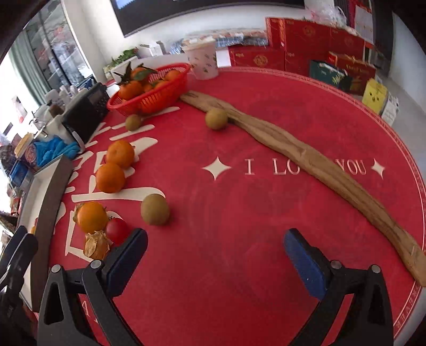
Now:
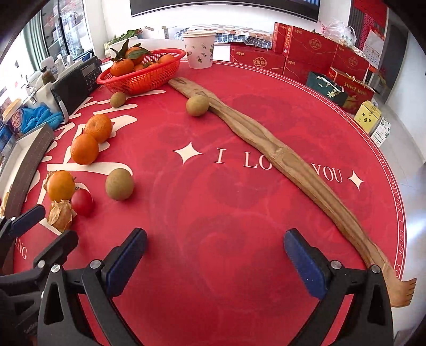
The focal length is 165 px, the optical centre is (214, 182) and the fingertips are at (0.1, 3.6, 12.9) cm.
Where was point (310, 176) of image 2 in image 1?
[337, 173]
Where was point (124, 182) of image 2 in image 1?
[159, 206]
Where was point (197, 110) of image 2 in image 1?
[217, 123]
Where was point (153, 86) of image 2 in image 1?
[166, 104]
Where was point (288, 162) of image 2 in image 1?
[314, 162]
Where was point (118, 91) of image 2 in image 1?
[131, 114]
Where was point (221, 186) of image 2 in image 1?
[256, 197]
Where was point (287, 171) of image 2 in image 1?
[314, 172]
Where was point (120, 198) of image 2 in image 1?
[157, 223]
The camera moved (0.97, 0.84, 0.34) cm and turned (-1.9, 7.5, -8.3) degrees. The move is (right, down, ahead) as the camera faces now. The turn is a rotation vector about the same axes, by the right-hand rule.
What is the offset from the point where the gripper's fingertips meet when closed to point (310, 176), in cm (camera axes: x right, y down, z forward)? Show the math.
Match in image 1: (337, 173)
Lens distortion: too large to triangulate
Estimated depth ≈ 13.2 cm
Right of the camera ≈ 8.8 cm
Down from the camera ≈ -0.5 cm
Offset = (right, down, depth) − fingertips = (8.8, -0.5, 13.2) − (0.1, 3.6, 12.9) = (8.7, -4.1, 0.3) cm
Between the fingers? no
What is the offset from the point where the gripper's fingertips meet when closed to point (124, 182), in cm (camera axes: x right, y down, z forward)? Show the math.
Match in image 1: (159, 206)
Lens distortion: too large to triangulate
Estimated depth ≈ 11.6 cm
Right of the camera ≈ -7.1 cm
Down from the camera ≈ 0.0 cm
Offset = (right, down, depth) − fingertips = (-7.1, 0.0, 11.6) − (0.1, 3.6, 12.9) = (-7.2, -3.6, -1.3) cm
Between the fingers? no
